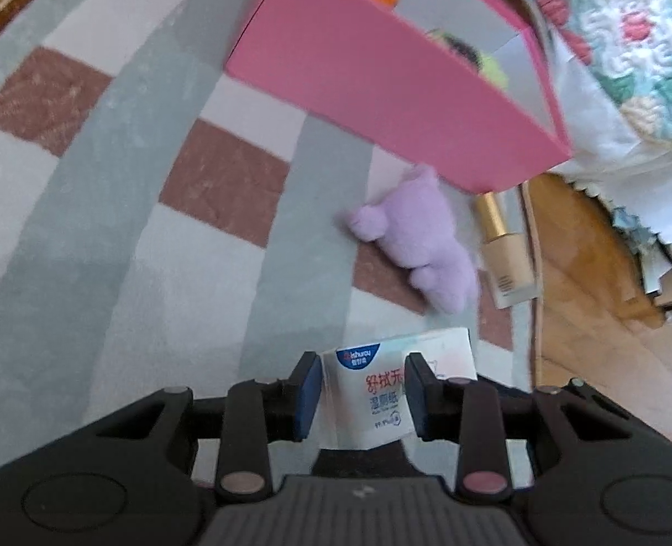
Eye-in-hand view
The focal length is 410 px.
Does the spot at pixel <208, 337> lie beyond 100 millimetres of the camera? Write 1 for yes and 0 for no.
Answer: 1
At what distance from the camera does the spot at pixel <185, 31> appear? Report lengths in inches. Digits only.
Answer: 9.8
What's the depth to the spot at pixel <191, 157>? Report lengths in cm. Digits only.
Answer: 22.7
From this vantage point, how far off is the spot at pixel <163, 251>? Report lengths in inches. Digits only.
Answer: 8.0
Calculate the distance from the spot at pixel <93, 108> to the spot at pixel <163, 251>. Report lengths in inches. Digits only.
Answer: 3.9
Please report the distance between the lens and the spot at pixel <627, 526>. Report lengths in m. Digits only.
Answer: 0.042
